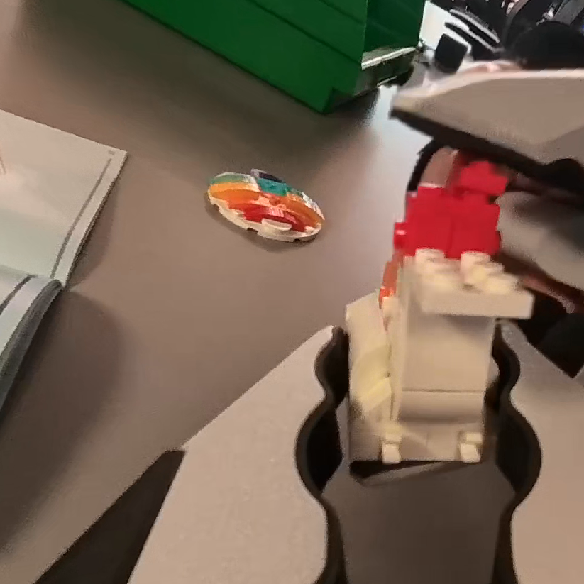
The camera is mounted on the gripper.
Report the depth value at the spot at (102, 262).
Answer:
The spot at (102, 262) has a depth from the camera of 26.9 centimetres.
camera distance: the spot at (578, 50) less than the spot at (533, 12)? (Y/N)
Answer:
Y
Identify the one closer to the camera: the spot at (84, 420) or the spot at (11, 115).
Answer:
Between the spot at (84, 420) and the spot at (11, 115), the one closer to the camera is the spot at (84, 420).
How long would a straight line from the spot at (216, 107) to the spot at (102, 262) be?
Answer:
As the crow flies, the spot at (216, 107) to the spot at (102, 262) is 21.7 centimetres.
Give the 3D distance separating the spot at (11, 115) and the spot at (578, 50).
Answer:
Measured in 3D, the distance from the spot at (11, 115) to the spot at (578, 50) is 28.2 centimetres.
How far into the scene is the spot at (216, 107), counting from the camera?
Answer:
The spot at (216, 107) sits 45.1 centimetres from the camera.
